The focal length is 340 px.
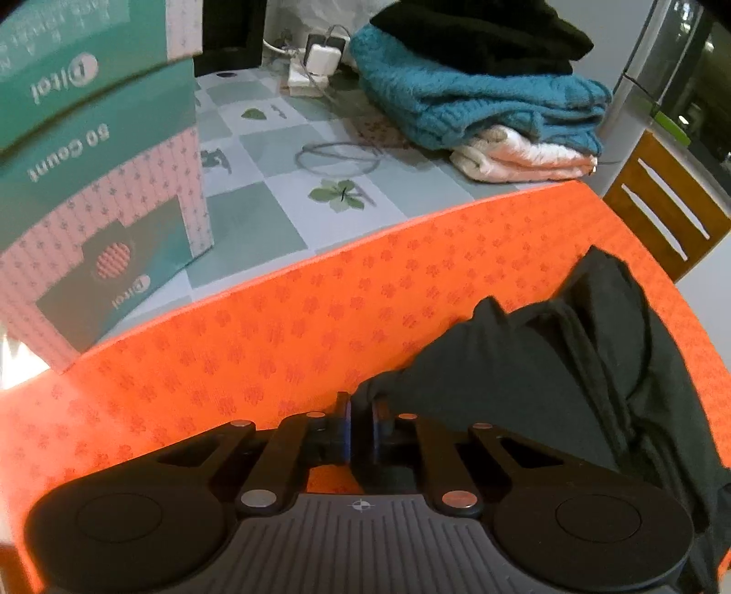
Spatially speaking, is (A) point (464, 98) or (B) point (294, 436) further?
(A) point (464, 98)

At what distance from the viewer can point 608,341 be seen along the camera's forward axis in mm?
237

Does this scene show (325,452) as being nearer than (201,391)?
Yes

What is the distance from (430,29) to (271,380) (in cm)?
39.2

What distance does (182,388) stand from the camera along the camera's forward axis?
0.185 m

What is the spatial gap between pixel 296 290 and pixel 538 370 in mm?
189

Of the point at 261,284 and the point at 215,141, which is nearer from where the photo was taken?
the point at 261,284

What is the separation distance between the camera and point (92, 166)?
11.8 centimetres

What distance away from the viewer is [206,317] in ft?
0.701

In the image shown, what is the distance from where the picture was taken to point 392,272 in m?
0.264

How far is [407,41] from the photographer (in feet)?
1.012

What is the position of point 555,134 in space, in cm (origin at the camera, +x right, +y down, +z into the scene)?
(24.9, -23.8, 34.2)

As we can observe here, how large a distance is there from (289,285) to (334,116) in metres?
0.299

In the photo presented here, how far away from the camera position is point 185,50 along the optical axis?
0.118m

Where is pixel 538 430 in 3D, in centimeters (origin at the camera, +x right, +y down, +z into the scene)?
(12.3, 7.7, 20.7)

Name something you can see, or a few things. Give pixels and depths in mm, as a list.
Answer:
- leaf-patterned table (274,183): 303 mm

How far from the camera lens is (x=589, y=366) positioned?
22.9 centimetres

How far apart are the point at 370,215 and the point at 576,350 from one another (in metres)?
0.212
